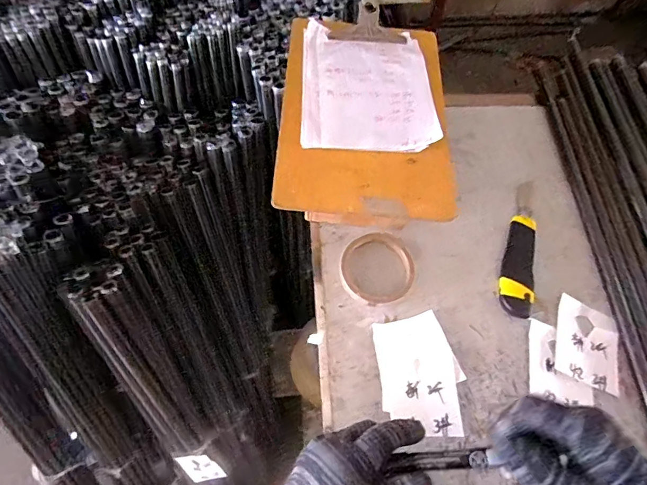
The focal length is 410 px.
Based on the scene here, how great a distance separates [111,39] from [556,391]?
0.786 meters

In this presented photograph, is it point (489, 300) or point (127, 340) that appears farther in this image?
point (127, 340)

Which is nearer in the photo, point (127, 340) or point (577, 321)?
point (577, 321)

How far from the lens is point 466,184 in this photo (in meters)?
0.618

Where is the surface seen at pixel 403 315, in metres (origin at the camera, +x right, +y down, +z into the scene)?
(0.095, 0.088, 0.501)

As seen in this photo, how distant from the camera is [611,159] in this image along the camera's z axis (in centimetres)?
59.4

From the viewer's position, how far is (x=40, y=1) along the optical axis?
2.101ft

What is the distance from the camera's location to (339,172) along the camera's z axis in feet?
1.496

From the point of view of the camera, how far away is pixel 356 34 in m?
0.535

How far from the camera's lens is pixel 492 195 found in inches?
23.72

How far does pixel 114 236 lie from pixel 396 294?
41.9 centimetres

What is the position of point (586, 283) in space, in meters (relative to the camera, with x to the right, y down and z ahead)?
(0.336, 0.052, 0.540)

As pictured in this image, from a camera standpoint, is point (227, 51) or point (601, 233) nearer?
point (601, 233)

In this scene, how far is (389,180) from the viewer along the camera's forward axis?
463 millimetres

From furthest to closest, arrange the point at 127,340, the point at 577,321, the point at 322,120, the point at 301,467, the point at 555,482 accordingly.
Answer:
1. the point at 127,340
2. the point at 577,321
3. the point at 322,120
4. the point at 301,467
5. the point at 555,482

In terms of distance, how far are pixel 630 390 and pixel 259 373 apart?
0.688 meters

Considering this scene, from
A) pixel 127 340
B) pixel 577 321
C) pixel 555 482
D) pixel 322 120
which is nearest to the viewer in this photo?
pixel 555 482

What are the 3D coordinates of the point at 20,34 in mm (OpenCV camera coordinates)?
(-465, -320, 617)

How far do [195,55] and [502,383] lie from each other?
63.8cm

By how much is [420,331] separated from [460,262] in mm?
120

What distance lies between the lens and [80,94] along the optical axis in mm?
655

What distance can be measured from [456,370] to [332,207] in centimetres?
23.5

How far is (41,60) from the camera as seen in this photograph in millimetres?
639
